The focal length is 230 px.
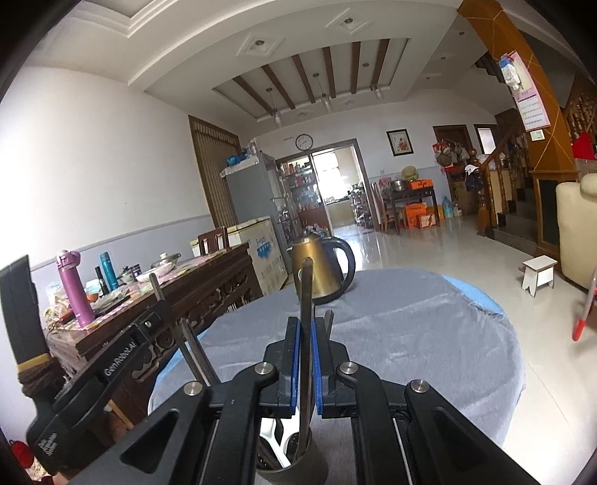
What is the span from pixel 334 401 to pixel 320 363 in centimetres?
2.0

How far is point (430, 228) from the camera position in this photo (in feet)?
12.042

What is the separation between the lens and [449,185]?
13.382ft

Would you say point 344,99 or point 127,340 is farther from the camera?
point 344,99

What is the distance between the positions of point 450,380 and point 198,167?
3.068 m

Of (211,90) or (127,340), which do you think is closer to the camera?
(127,340)

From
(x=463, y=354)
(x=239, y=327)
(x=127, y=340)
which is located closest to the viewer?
(x=127, y=340)

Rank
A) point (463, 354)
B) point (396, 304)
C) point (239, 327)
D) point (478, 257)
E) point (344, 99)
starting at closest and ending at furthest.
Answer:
1. point (463, 354)
2. point (396, 304)
3. point (239, 327)
4. point (478, 257)
5. point (344, 99)

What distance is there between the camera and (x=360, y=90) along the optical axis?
10.618 feet

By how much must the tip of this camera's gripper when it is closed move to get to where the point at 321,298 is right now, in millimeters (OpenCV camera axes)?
(55, 72, 564)

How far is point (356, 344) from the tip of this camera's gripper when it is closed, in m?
0.375

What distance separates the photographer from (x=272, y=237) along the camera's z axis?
285.3cm

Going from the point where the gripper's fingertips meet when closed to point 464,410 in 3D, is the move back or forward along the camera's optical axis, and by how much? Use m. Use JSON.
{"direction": "forward", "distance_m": 0.079}

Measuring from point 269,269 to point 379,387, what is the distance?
2.488m

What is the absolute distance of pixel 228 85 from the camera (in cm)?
223.5

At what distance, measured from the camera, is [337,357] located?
3.62 inches

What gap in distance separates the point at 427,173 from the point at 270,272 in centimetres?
395.7

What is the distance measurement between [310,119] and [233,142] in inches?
69.39

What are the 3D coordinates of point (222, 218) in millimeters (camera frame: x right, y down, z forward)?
(-1065, -585, 2875)

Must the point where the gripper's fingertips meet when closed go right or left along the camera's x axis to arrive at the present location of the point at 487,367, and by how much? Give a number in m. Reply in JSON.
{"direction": "right", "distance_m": 0.304}

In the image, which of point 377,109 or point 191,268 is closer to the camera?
point 191,268

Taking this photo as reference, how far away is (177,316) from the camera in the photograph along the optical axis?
0.636 m

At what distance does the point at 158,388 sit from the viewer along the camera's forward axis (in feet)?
1.356

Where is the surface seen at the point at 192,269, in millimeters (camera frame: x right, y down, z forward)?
(-404, 24, 776)

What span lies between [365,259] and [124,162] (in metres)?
3.031

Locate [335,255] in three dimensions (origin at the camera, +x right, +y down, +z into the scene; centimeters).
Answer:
(10.2, -2.2, 71.1)

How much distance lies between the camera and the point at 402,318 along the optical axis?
49.3 cm
